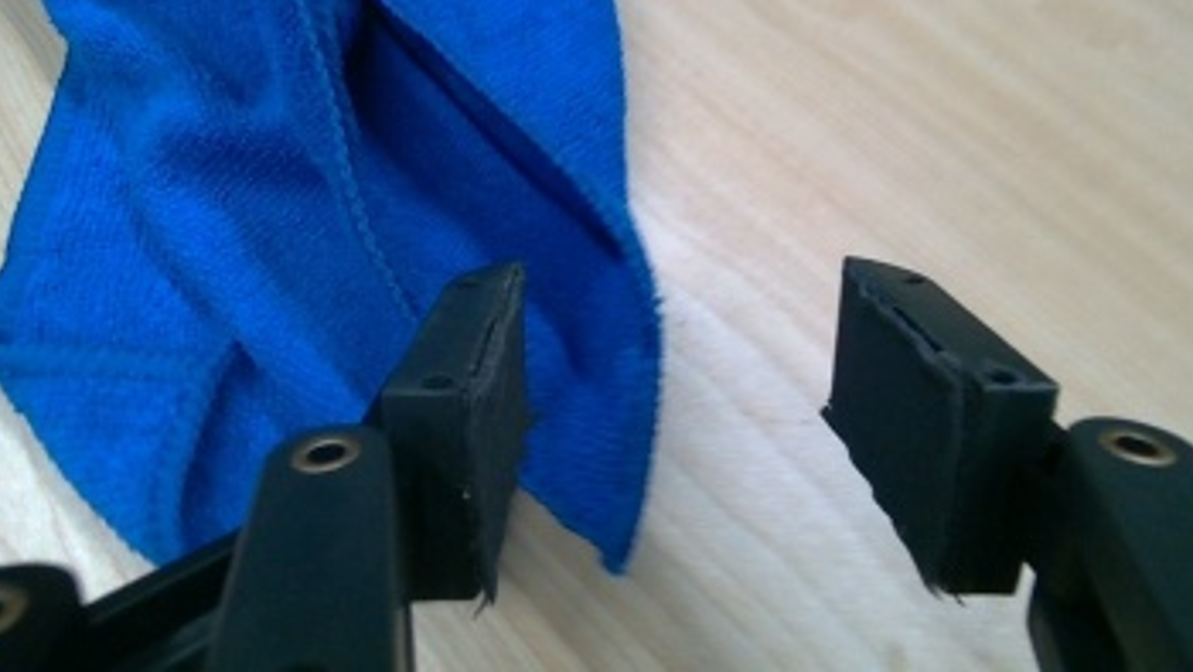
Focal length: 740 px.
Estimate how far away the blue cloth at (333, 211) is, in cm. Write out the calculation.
Physical size ≈ 12.7 cm
Edges: (18, 211), (625, 211)
Size in the image = 625 − 18 = 607 px
Distance from the camera = focal length × physical size / size in the image = 740 × 12.7 / 607 = 15.5 cm
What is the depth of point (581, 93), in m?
0.179
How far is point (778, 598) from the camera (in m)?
0.139
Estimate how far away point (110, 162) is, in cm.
16.2
